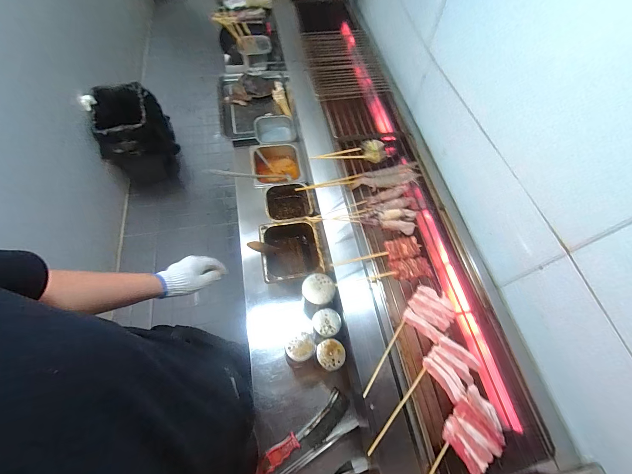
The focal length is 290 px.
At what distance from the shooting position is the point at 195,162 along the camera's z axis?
1976 mm

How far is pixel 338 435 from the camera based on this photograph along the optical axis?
63.6 cm

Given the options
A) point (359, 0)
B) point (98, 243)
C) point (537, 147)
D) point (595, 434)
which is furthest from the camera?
point (98, 243)

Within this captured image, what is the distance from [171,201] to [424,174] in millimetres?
1541

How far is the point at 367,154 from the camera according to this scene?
0.728 m

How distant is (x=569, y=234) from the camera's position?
72.3 centimetres

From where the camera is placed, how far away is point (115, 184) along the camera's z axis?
1.435 metres

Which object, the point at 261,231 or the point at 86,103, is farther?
the point at 86,103

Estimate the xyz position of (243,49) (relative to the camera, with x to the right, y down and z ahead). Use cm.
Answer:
(-29.3, -76.3, 116.5)

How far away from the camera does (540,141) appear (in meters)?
0.746

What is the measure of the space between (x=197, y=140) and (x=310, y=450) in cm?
196.8

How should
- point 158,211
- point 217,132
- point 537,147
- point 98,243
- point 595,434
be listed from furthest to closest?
point 217,132, point 158,211, point 98,243, point 537,147, point 595,434

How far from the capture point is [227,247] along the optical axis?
5.468 feet

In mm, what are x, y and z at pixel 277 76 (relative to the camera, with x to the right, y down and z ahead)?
(-161, -672, 1199)

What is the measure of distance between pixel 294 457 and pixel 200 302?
3.496 feet

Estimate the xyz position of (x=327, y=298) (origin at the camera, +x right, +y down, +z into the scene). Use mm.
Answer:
(25, 138, 640)

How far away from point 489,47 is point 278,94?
0.716 meters

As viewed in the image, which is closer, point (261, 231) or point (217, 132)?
point (261, 231)

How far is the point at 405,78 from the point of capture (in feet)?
2.854

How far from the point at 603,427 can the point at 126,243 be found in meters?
1.910

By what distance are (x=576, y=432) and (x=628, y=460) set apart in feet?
0.228

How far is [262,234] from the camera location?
77.9 cm

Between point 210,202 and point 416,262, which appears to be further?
point 210,202
